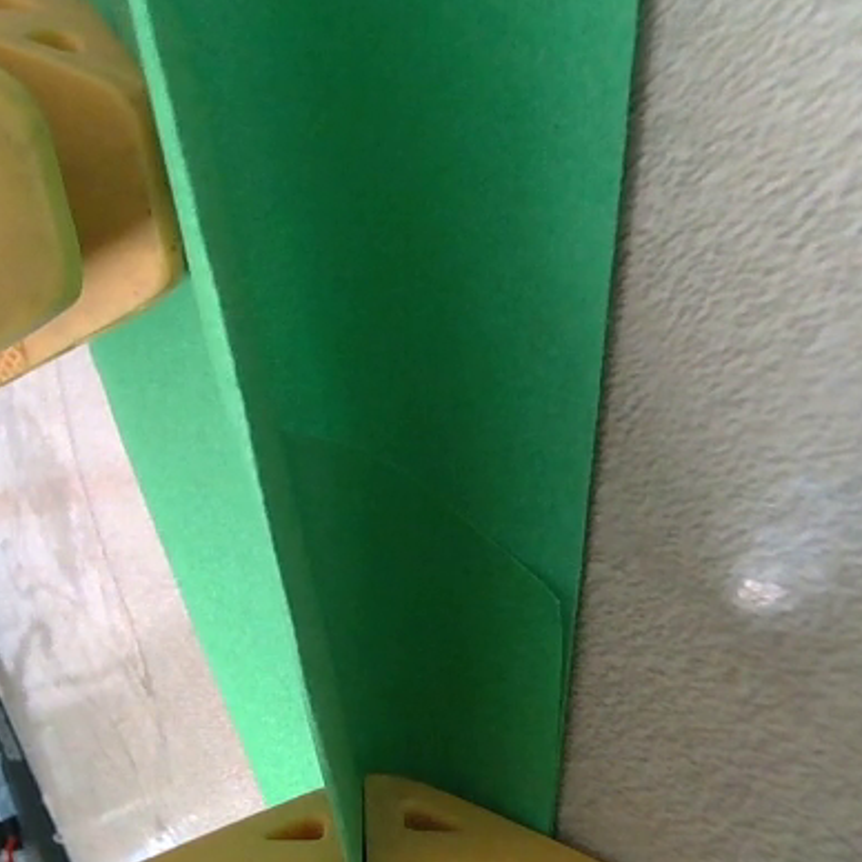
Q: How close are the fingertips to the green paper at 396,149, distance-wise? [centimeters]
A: 6.7 centimeters.
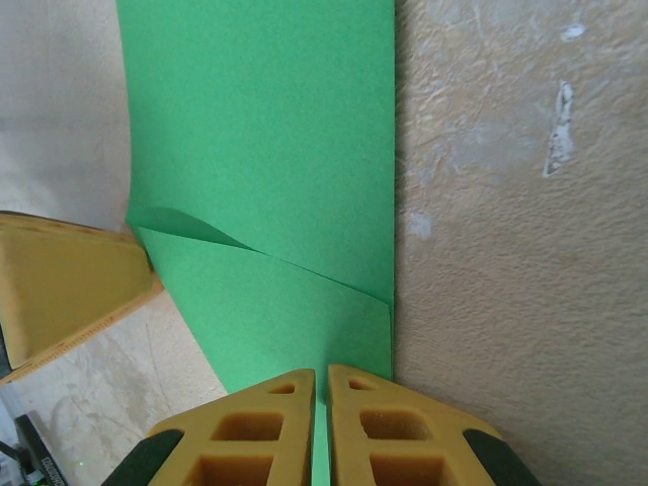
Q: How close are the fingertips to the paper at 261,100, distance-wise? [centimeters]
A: 6.6 centimeters.
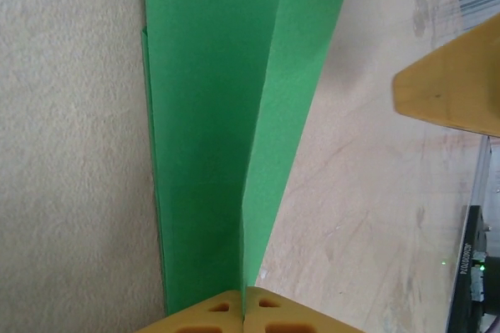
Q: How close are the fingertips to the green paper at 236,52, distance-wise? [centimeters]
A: 8.0 centimeters.
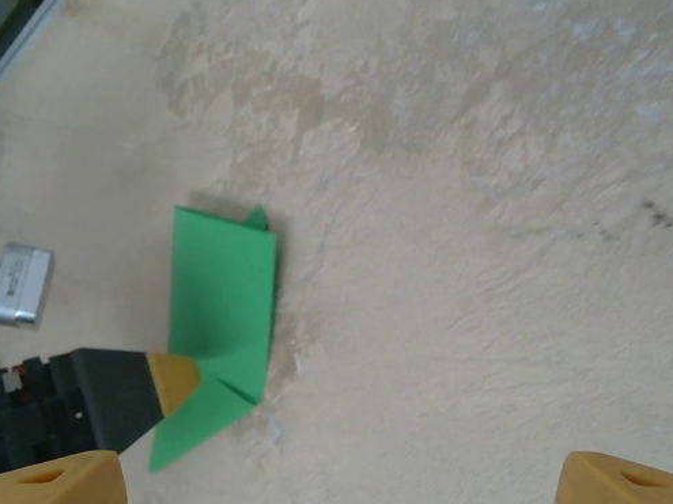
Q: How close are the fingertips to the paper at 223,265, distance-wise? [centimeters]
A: 24.3 centimeters.
